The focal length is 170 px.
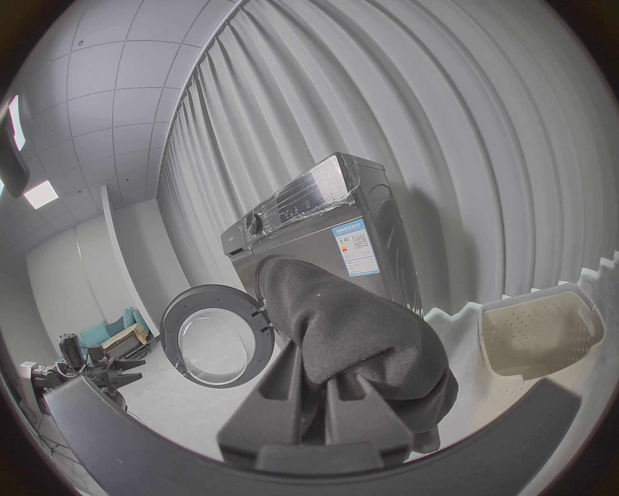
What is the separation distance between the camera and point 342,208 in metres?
0.302

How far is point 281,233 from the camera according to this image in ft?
1.359

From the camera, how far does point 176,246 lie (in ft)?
10.121

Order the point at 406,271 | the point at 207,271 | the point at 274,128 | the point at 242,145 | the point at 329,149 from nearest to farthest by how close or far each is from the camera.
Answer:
1. the point at 406,271
2. the point at 329,149
3. the point at 274,128
4. the point at 242,145
5. the point at 207,271

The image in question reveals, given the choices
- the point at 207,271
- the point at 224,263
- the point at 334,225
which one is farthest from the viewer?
the point at 207,271

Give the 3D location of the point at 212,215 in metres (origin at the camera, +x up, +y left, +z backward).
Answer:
(0.336, 1.013, -1.569)

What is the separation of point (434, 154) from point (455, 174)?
0.132m

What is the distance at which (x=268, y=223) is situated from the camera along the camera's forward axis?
429 mm

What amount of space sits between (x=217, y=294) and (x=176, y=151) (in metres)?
2.522

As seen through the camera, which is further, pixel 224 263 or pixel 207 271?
pixel 207 271

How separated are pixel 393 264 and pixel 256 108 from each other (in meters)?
1.295

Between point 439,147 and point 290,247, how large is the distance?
2.553ft

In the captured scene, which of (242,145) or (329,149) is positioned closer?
(329,149)

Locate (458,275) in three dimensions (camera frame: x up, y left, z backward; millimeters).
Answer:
(-134, -720, -642)

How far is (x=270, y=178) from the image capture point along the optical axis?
103.6 centimetres

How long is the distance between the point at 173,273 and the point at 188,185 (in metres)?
2.450

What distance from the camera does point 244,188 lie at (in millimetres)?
1218

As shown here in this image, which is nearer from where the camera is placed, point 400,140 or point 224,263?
point 400,140

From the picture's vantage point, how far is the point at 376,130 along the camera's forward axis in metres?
0.657

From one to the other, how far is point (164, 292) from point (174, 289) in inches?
9.29

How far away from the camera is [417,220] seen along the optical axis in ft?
2.399

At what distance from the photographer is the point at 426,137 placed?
54.8 cm

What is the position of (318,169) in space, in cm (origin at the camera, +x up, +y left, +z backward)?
(15.1, -1.6, -30.5)
